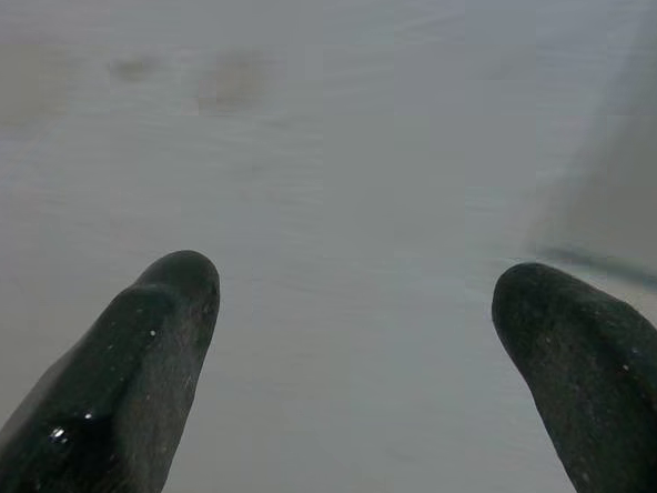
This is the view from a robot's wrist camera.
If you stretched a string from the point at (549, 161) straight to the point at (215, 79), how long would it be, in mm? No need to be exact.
150 mm

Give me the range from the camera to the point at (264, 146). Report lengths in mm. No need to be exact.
207 mm

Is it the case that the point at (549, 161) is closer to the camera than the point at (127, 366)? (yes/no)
no

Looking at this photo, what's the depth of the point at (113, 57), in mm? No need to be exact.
196 mm

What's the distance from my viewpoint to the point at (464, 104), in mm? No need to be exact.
189 mm

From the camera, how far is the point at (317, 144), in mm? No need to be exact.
204 mm

